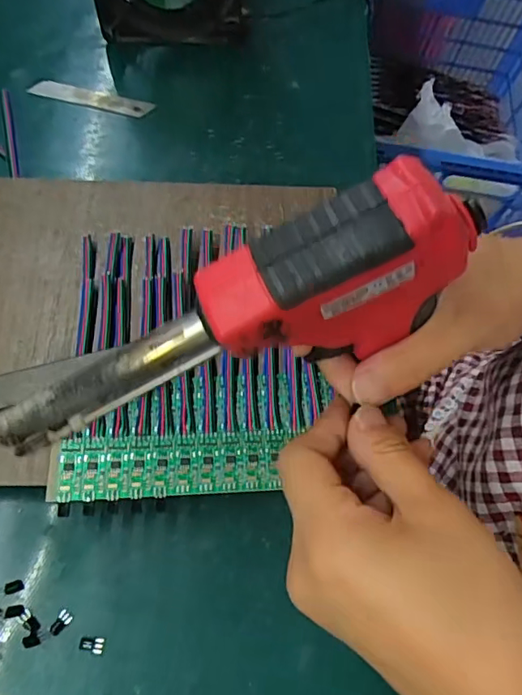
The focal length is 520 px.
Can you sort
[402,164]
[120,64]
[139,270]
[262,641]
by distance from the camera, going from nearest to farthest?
1. [402,164]
2. [262,641]
3. [139,270]
4. [120,64]

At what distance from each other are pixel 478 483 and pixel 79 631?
21.7 centimetres

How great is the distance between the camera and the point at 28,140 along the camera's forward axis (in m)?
0.392

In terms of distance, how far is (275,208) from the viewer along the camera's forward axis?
1.141 ft

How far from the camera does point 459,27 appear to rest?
4.035ft

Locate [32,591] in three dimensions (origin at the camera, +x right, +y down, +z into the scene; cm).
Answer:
(-12.1, 12.9, 27.3)

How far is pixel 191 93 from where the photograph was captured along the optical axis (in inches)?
17.20

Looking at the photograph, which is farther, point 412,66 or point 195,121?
point 412,66

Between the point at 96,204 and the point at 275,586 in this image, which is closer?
the point at 275,586

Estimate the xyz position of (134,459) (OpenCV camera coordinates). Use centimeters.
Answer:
(-6.7, 5.9, 27.3)

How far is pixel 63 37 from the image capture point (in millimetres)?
443

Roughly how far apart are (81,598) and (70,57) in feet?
1.391

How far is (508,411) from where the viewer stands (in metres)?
0.239

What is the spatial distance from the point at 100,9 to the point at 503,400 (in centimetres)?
43.8

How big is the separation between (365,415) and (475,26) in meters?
1.365

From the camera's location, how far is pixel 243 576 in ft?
0.916

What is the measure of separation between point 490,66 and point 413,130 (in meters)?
0.519

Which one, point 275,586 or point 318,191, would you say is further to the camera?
point 318,191

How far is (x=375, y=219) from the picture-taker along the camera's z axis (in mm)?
152

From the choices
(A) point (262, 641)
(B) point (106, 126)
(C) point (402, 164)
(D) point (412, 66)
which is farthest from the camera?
(D) point (412, 66)

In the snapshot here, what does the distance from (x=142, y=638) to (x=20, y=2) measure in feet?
1.712

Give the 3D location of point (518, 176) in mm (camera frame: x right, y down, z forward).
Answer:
(420, -280, 840)

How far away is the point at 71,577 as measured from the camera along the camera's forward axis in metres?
0.276
